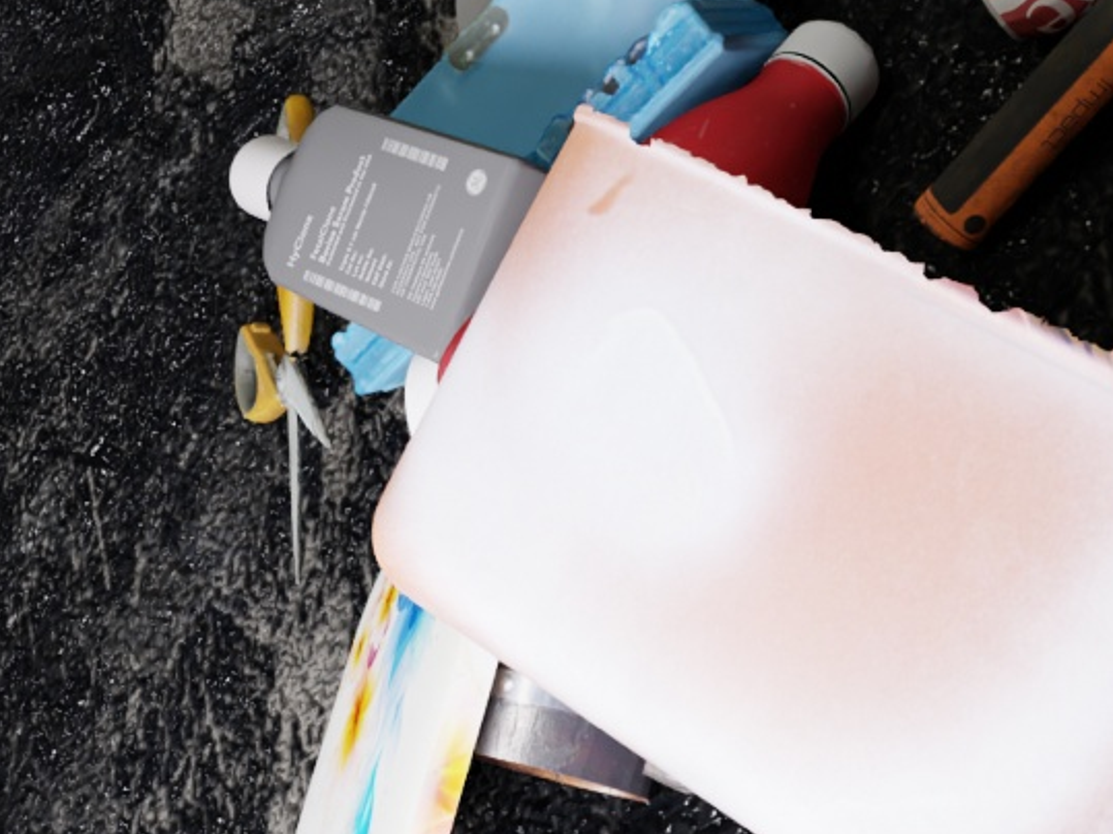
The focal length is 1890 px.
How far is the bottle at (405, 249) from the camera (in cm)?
77.1
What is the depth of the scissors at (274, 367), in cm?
88.0
